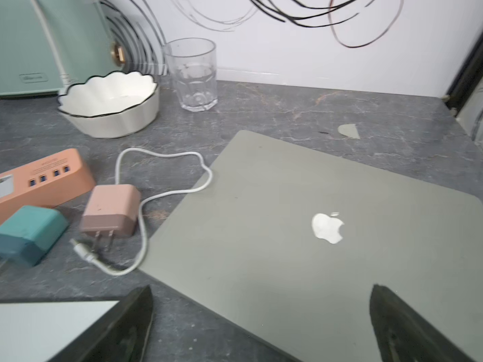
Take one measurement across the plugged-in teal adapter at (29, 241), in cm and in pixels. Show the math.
Real size ≈ 4.8 cm
Edge pixels: (8, 218), (43, 256)
Size in pixels = √((43 - 8)² + (256 - 218)²) = 52 px
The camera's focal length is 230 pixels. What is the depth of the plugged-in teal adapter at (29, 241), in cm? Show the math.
Distance from the camera = focal length · real size / size in pixels = 230 · 4.8 / 52 = 21.2 cm
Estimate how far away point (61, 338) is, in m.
0.165
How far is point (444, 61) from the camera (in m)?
0.439
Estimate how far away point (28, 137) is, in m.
0.346
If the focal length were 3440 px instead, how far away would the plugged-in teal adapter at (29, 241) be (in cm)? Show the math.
Distance from the camera = focal length · real size / size in pixels = 3440 · 4.8 / 52 = 317.5 cm
